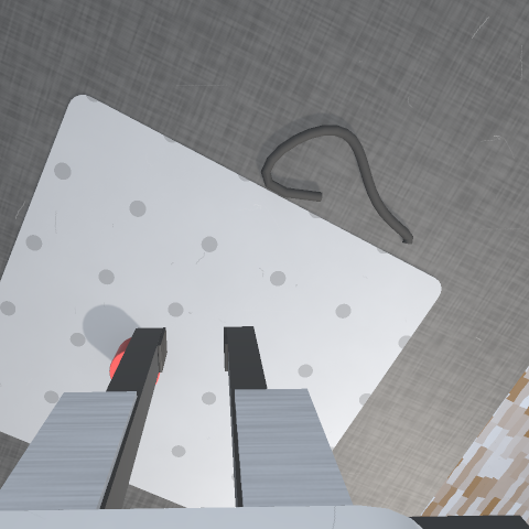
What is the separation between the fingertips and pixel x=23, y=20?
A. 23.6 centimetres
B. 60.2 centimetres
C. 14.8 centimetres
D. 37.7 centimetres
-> A
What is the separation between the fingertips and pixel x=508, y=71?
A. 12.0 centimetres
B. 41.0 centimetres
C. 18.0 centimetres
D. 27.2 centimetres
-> D
